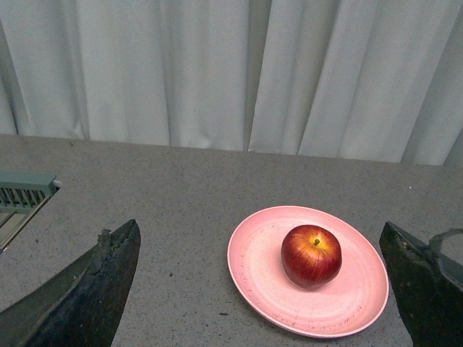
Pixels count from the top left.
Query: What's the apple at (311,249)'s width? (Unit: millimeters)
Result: 78 mm
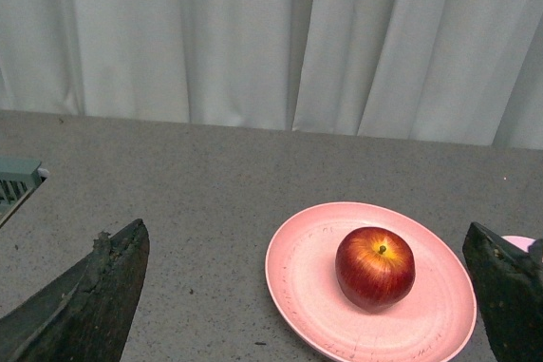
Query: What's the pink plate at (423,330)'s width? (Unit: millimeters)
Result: 221 mm
